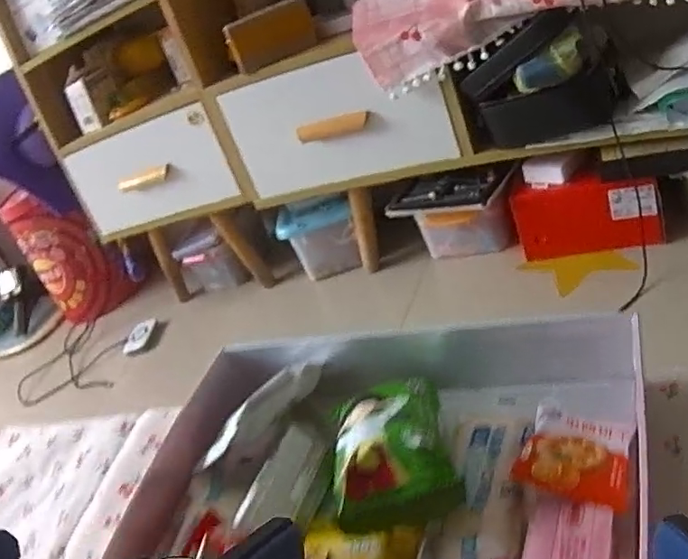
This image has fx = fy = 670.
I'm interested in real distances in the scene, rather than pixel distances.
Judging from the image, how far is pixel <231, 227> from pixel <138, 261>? 294 millimeters.
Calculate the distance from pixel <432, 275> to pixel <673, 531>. 1006 millimeters.
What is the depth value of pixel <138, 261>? 1400 millimeters.
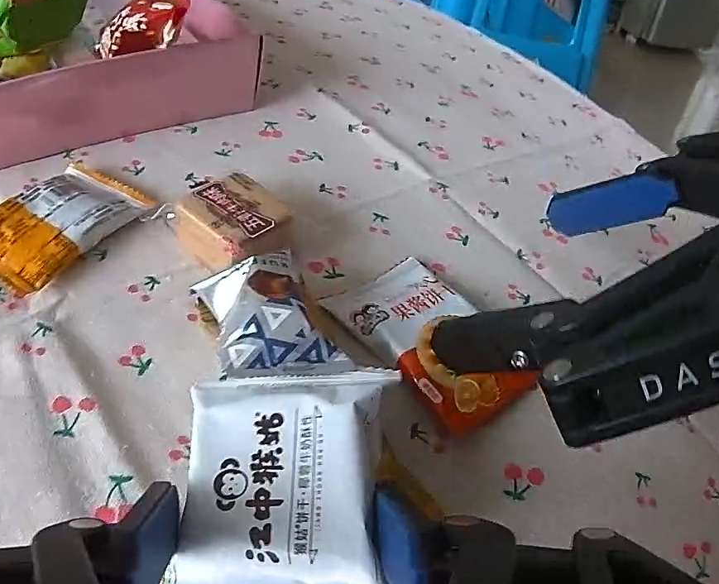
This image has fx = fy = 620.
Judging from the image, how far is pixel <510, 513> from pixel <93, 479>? 126 millimeters.
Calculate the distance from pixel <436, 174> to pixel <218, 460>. 207 millimeters.
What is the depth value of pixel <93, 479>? 158 millimeters.
